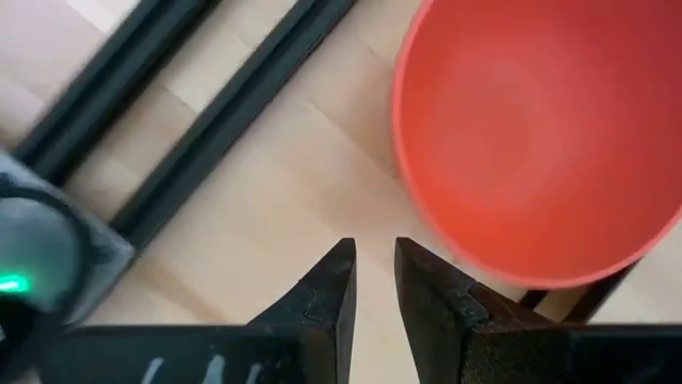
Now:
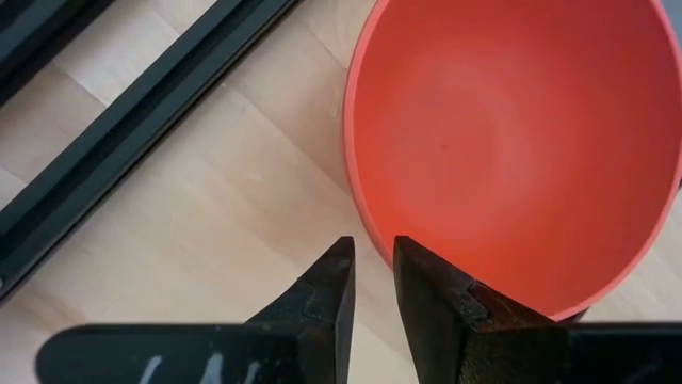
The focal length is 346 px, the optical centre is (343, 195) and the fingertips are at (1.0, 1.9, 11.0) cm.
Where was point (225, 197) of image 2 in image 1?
[292, 186]
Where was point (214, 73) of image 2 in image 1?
[281, 79]
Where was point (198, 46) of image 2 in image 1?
[268, 59]
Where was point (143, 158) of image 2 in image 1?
[223, 156]
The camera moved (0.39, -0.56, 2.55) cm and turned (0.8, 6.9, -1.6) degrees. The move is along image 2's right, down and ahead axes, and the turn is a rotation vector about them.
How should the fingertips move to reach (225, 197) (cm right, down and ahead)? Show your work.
In image 1: (292, 186)
Lens distortion: small
With the camera's turn undone = (292, 186) rotated by (-0.8, -6.9, 1.6) degrees = (249, 189)
Disparity in x = 249 - 225 = 24 px
Pixels from centre = 249 - 343 = -94 px
Depth = (focal length × move right - pixels from centre × move ahead) / disparity = (346 × 0.39 - (-94) × 2.55) / 24 = (134.94 - (-239.7)) / 24 = 374.64 / 24 = 15.6 cm
Right of the camera = (x - centre x) × depth / focal length = (225 - 343) × 15.6 / 346 = -5.3 cm
Down from the camera = (y - centre y) × depth / focal length = (197 - 195) × 15.6 / 346 = 0.1 cm
From the fingertips = (right, down, depth) - fingertips = (-5.3, 0.1, 15.6) - (1.0, 1.9, 11.0) = (-6.3, -1.8, 4.6) cm
Between the fingers? no
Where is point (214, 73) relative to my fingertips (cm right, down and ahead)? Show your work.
In image 1: (281, 79)
Lens distortion: small
With the camera's turn undone = (281, 79) rotated by (-0.8, -6.9, 1.6) degrees = (241, 79)
Disparity in x = 241 - 214 = 27 px
Pixels from centre = 241 - 343 = -102 px
Depth = (focal length × move right - pixels from centre × move ahead) / disparity = (346 × 0.39 - (-102) × 2.55) / 27 = (134.94 - (-260.1)) / 27 = 395.04 / 27 = 14.6 cm
Right of the camera = (x - centre x) × depth / focal length = (214 - 343) × 14.6 / 346 = -5.4 cm
Down from the camera = (y - centre y) × depth / focal length = (73 - 195) × 14.6 / 346 = -5.1 cm
From the fingertips = (right, down, depth) - fingertips = (-5.4, -5.1, 14.6) - (1.0, 1.9, 11.0) = (-6.4, -7.0, 3.6) cm
Between the fingers? no
